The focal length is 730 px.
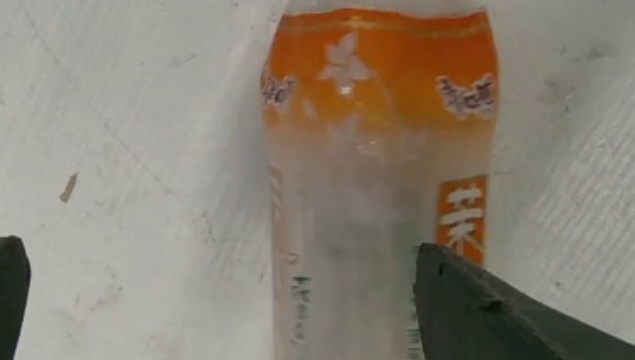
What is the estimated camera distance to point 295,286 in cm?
18.9

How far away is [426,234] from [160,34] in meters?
0.12

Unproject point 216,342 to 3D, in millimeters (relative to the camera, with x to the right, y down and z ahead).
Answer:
(-37, 59, 262)

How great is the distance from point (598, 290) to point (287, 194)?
0.11 metres

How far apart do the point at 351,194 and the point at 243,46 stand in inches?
3.32

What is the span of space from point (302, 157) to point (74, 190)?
114mm

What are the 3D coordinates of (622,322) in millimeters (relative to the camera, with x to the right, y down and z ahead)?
(95, 45, 240)

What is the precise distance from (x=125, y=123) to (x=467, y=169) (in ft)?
0.41

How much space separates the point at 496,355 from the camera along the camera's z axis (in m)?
0.10

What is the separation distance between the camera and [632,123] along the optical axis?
0.750 feet

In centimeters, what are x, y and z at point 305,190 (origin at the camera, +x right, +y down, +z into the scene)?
(-0.3, 0.3, 18.4)

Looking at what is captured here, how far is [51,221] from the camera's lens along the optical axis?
0.860 feet

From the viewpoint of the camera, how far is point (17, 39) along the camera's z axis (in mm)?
251

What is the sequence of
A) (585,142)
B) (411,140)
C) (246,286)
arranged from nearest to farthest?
(411,140), (585,142), (246,286)

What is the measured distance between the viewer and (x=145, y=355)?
0.27 m

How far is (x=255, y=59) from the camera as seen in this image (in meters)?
0.24

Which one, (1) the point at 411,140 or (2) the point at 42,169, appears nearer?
(1) the point at 411,140

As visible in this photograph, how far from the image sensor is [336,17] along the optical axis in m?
0.18

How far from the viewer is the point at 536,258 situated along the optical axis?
0.788 feet

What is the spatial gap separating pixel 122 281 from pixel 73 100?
68 millimetres

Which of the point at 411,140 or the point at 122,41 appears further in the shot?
the point at 122,41

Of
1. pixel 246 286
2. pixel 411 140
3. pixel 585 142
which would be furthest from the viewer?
pixel 246 286

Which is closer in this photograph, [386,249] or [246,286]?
[386,249]
